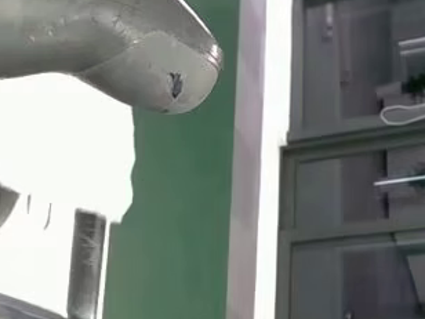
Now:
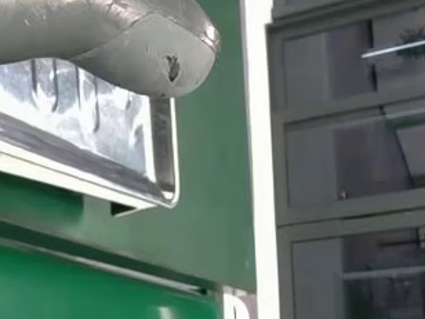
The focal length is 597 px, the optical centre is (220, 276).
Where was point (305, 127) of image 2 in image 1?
[313, 248]
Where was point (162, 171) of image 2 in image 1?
[80, 306]
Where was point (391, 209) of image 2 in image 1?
out of view
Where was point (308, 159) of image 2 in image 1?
[313, 278]
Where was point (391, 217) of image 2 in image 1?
out of view
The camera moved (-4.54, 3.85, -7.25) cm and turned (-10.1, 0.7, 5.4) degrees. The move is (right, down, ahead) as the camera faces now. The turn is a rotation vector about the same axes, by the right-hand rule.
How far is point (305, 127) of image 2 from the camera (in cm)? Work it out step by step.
Match in image 1: (313, 248)
Lens distortion: small
With the camera's turn undone = (313, 248) rotated by (10.1, -0.7, -5.4) degrees = (300, 132)
Shift in x = 300 − 305 = -5 px, too small to triangulate
Estimated depth ≈ 348.6 cm
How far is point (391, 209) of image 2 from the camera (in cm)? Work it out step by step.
Match in image 1: out of view, so can't triangulate
Estimated depth ≈ 313.9 cm
